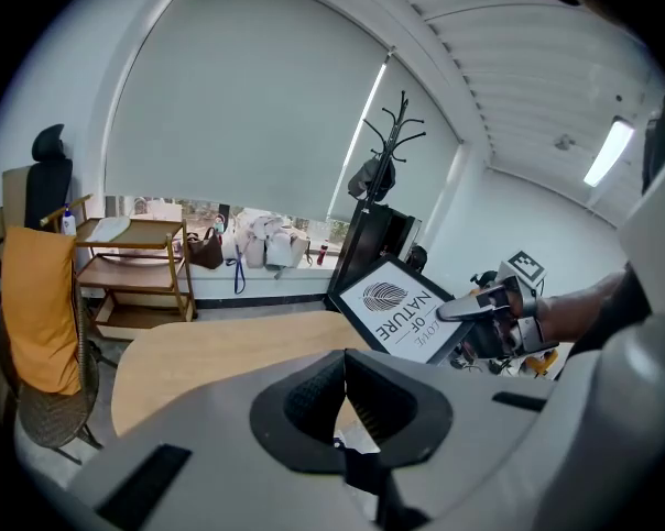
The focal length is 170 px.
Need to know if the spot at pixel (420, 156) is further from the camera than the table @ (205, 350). Yes.
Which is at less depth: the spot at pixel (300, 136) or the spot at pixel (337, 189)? The spot at pixel (300, 136).
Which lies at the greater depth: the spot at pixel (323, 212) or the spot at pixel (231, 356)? The spot at pixel (323, 212).
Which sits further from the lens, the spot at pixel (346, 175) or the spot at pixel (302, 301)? The spot at pixel (302, 301).
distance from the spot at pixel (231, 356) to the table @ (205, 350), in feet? 0.3 feet.
